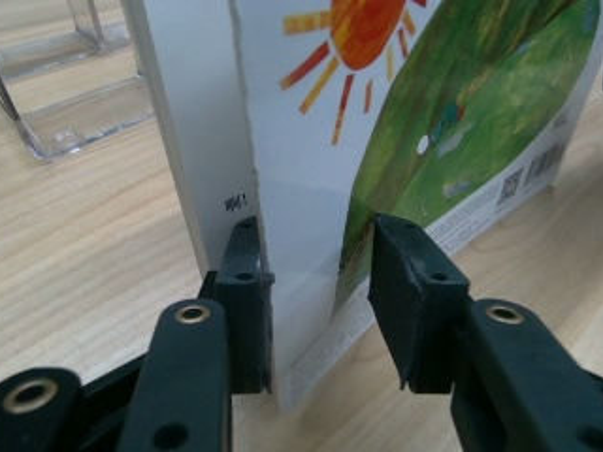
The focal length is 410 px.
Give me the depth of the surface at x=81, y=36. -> about 289 mm
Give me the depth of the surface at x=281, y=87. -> about 61 mm
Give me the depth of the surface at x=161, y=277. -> about 155 mm
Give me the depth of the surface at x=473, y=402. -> about 67 mm
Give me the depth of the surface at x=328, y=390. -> about 129 mm
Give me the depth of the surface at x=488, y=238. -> about 180 mm
